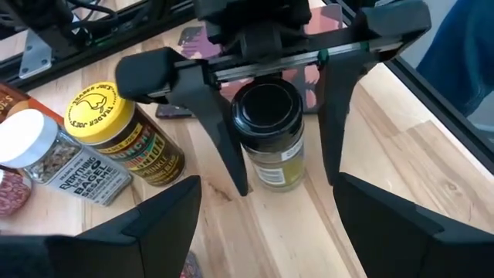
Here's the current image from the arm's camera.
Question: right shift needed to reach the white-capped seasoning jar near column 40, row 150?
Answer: no

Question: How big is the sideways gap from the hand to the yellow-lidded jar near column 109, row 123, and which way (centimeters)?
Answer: left: 10.7 centimeters

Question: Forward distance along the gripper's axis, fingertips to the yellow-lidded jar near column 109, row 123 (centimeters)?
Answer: approximately 6.8 centimeters

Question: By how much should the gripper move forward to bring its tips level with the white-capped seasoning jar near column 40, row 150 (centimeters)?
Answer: approximately 6.8 centimeters

